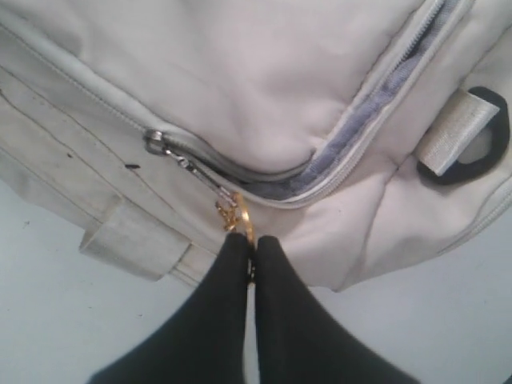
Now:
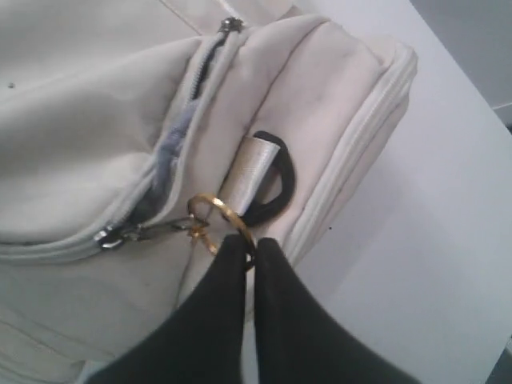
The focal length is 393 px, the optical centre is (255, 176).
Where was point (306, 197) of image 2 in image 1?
out of view
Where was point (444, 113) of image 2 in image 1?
out of view
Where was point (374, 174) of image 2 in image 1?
hidden
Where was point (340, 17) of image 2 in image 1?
out of view
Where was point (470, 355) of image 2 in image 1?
out of view
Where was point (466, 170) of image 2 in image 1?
out of view
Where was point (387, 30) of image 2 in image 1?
out of view
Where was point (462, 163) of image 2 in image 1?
out of view
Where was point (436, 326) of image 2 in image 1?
out of view
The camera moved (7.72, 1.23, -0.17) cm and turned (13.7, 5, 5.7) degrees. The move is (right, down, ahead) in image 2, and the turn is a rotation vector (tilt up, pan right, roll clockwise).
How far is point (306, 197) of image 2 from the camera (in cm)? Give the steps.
Match in image 1: out of view, so can't triangulate
Estimated depth ≈ 18.3 cm
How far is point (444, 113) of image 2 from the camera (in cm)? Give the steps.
Match in image 1: out of view, so can't triangulate
Estimated depth ≈ 47.7 cm
